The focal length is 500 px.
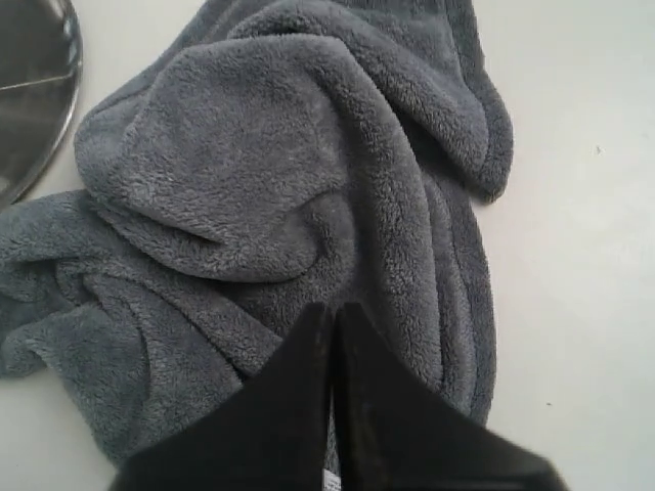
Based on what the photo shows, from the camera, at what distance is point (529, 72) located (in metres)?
0.33

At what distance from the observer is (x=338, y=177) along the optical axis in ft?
0.90

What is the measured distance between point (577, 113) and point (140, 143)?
10.12 inches

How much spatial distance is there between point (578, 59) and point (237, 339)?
0.889 feet

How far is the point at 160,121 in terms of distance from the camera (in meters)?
0.26

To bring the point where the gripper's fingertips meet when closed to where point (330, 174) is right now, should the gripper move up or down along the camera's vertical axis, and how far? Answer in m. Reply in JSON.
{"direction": "up", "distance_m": 0.061}

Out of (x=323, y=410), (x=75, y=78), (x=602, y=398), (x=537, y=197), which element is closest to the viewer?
(x=323, y=410)

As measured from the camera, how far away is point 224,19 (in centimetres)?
36.6

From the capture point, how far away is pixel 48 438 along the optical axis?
315 millimetres

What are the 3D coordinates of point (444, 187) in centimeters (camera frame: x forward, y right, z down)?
(30.1, 7.0, -2.3)

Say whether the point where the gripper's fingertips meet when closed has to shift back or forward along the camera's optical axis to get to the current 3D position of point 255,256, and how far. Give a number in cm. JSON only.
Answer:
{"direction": "forward", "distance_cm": 13.1}

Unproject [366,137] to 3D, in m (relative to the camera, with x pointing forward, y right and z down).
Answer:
(0.262, 0.021, -0.046)

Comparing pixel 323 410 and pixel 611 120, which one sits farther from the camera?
pixel 611 120

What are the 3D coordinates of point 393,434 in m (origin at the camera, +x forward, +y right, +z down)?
(0.063, 0.008, 0.026)

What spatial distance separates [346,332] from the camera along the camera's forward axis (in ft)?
0.32

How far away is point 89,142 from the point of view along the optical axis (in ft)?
0.96

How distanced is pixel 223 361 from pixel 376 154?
141 millimetres

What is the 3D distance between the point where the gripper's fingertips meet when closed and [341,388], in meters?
0.02

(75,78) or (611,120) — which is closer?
(611,120)

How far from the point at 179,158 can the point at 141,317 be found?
0.09 metres

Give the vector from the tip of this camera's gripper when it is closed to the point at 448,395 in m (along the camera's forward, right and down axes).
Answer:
(0.141, 0.061, 0.054)

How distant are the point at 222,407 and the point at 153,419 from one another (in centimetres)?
22.5

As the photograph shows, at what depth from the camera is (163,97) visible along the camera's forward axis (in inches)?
10.40

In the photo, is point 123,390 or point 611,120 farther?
point 611,120

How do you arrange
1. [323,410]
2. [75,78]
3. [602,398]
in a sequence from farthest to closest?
1. [75,78]
2. [602,398]
3. [323,410]

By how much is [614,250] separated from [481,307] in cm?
8.4

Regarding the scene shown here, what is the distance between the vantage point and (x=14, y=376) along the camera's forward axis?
30.0 centimetres
